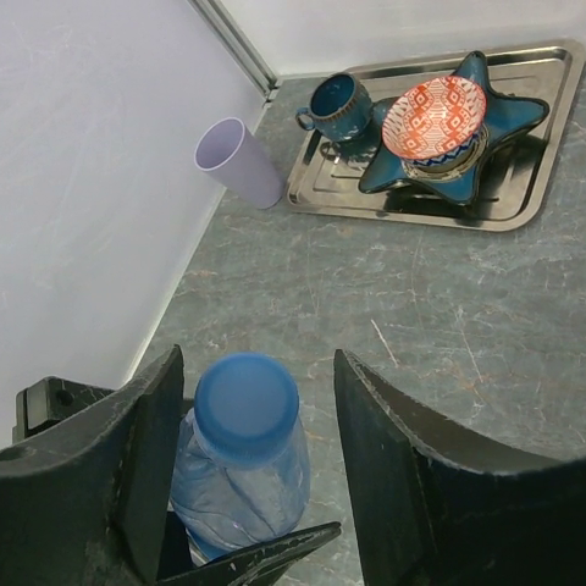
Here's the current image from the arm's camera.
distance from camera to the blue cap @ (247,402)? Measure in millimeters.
142 mm
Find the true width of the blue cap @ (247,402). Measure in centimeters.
3.1 cm
